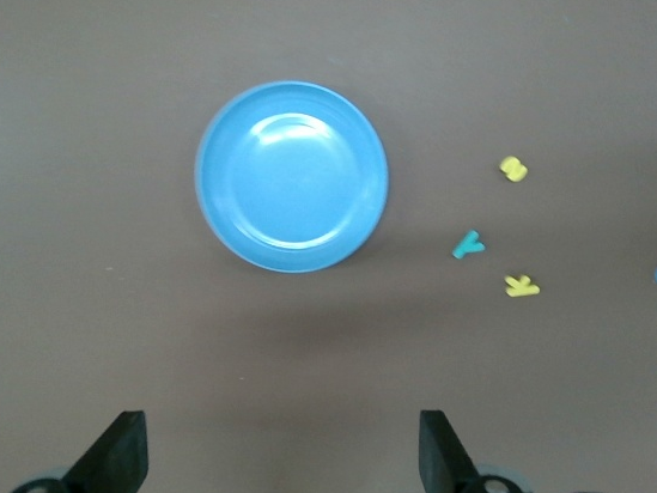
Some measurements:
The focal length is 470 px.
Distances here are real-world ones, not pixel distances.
From pixel (x=299, y=168) to pixel (x=523, y=351) it is 0.329 m.
As far as I can tell, pixel (x=627, y=473) is 0.565 m from the camera.
Pixel (x=482, y=186) lies at roughly 0.502 m from the camera.
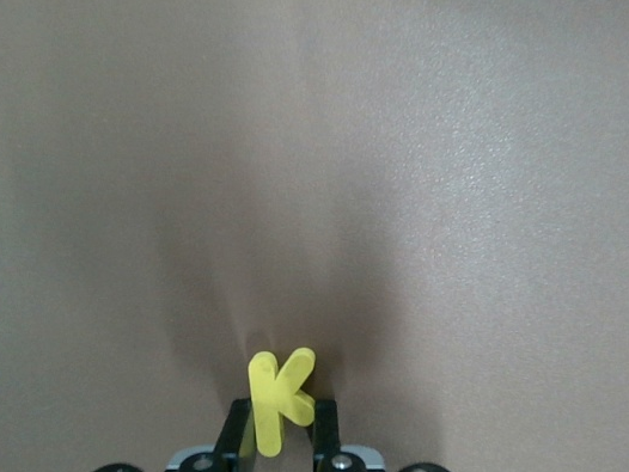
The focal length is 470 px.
From pixel (x=266, y=442) to pixel (x=499, y=93) it is 0.135 m.
As far as I can tell, pixel (x=234, y=374) is 0.158 m from the camera.
Pixel (x=492, y=353) lies at roughly 0.151 m from the camera.
